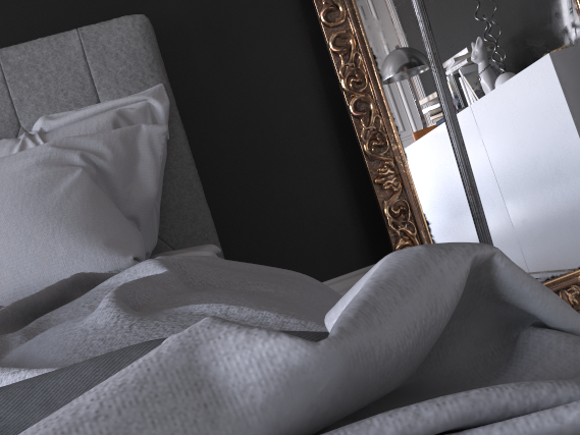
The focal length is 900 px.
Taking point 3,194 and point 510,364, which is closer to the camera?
point 510,364

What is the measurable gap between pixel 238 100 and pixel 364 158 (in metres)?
0.45

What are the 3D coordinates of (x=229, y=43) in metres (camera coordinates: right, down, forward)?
(-0.19, -0.55, 2.86)

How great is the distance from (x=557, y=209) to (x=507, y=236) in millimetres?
197

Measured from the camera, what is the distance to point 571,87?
2926 millimetres

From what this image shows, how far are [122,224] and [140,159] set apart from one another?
0.24 meters

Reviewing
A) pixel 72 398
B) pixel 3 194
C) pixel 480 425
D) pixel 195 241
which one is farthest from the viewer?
pixel 195 241

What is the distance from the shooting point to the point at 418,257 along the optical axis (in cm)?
68

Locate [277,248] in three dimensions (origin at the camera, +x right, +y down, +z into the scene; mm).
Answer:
(-38, 98, 2934)

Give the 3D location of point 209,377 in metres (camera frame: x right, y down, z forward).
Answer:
(-0.05, 0.10, 0.58)

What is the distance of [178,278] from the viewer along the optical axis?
153cm

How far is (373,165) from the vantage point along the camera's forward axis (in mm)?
2807

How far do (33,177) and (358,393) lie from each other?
1658 millimetres

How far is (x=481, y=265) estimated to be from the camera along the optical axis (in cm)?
72

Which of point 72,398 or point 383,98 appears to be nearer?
point 72,398

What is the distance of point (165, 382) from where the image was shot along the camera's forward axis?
57 centimetres

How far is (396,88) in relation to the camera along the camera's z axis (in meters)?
2.83

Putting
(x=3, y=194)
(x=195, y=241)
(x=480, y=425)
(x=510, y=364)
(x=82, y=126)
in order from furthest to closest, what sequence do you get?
(x=195, y=241)
(x=82, y=126)
(x=3, y=194)
(x=510, y=364)
(x=480, y=425)

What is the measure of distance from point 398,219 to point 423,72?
1.57 ft

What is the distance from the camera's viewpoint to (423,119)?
284 centimetres

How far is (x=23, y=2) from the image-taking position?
2741mm

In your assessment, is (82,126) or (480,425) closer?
(480,425)

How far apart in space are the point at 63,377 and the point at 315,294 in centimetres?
96
